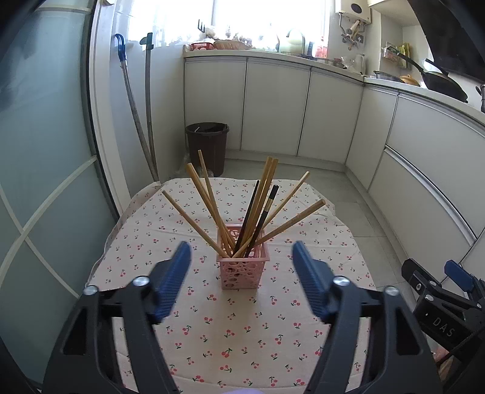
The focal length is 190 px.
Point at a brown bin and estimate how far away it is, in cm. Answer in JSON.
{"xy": [207, 145], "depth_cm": 98.5}
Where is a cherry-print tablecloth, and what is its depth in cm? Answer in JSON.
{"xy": [242, 333], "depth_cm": 24.5}
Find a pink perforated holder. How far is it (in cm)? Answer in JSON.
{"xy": [242, 266], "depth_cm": 27.0}
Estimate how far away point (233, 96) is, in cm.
106.2
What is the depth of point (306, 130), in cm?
116.4
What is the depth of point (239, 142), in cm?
125.4
